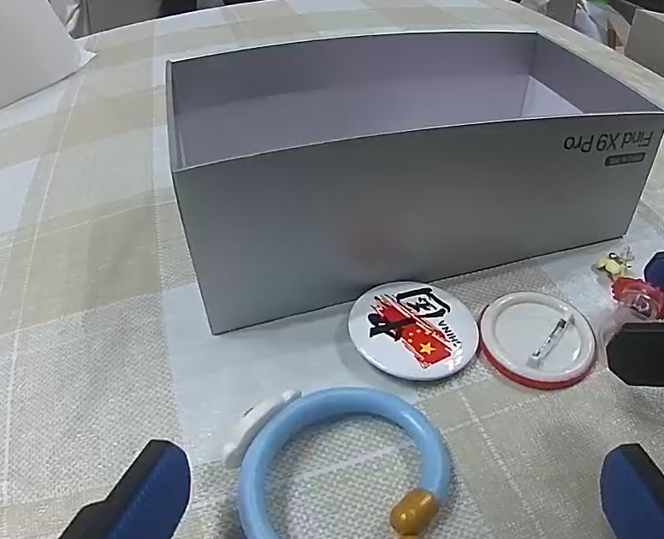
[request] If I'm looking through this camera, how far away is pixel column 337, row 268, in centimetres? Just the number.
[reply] 17.2
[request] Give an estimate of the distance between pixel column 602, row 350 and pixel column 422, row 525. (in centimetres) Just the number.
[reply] 9.3
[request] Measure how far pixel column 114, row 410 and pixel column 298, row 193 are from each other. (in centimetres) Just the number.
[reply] 8.8
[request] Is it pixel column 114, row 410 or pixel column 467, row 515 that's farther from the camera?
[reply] pixel column 114, row 410
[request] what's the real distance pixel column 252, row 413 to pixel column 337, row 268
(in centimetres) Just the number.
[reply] 5.9
